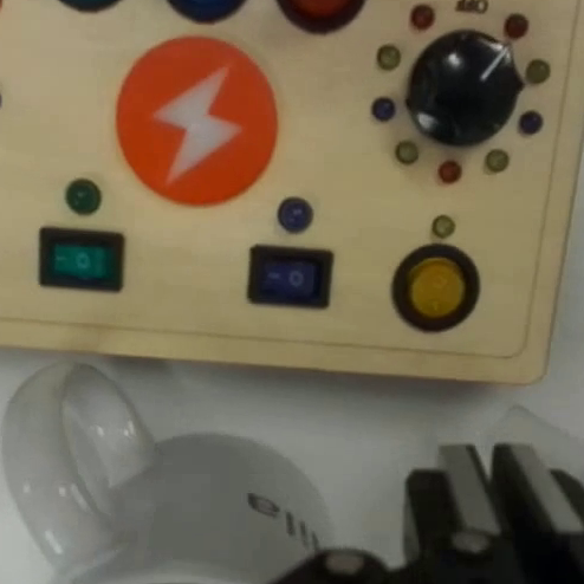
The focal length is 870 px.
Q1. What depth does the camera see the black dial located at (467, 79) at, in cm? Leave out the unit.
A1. 19.9

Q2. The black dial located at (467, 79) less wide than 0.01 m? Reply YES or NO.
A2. NO

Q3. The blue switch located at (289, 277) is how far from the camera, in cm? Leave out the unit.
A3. 22.3

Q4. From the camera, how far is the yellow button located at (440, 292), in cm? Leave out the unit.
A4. 22.7

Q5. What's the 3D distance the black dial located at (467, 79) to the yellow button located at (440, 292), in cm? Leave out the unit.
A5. 5.3

